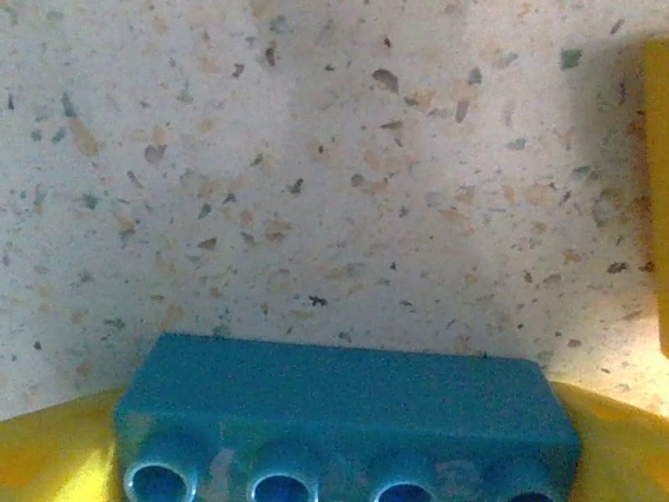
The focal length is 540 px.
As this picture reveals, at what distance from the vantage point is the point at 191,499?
2.83 inches

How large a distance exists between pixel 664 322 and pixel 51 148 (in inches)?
3.77

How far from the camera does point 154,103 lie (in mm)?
77

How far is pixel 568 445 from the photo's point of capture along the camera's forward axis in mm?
74

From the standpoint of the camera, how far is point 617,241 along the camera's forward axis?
82 millimetres

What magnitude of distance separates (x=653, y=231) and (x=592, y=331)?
0.020 metres

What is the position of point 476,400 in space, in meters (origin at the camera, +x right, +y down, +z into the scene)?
(0.021, 0.022, 0.080)

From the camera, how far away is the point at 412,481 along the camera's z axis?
0.230ft

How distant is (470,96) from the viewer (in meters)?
0.075

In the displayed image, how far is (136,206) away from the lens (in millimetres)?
83

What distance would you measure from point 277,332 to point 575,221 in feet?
0.165

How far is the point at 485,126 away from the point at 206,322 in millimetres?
54

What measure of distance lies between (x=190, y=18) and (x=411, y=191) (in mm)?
40

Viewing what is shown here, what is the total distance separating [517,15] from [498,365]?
5.3 cm

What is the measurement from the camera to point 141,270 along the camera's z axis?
8.7 cm

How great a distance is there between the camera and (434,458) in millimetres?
74

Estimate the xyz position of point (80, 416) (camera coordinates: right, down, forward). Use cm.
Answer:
(-3.6, 2.4, 7.8)

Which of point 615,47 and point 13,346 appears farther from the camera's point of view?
point 13,346

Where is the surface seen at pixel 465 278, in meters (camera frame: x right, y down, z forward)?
(0.021, 0.004, 0.086)
